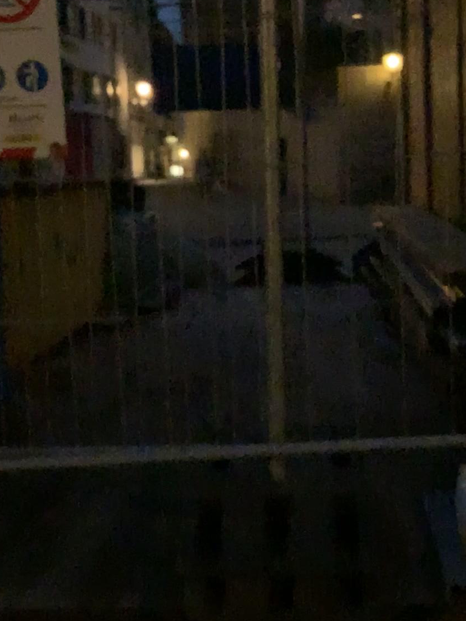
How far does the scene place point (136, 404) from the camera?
11.1 feet

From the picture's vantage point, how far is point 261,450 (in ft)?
6.34

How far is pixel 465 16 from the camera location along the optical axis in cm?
400

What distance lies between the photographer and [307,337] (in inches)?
164

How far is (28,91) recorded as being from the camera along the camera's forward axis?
1.83m

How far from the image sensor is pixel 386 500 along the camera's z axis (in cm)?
235

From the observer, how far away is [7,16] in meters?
1.79

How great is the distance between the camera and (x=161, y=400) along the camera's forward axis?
3.41 m

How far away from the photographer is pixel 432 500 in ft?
7.10

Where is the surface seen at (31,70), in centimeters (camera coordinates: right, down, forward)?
(-41, -49, 182)

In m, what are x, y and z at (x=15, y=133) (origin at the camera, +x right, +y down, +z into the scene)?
(-0.45, -0.37, 1.85)
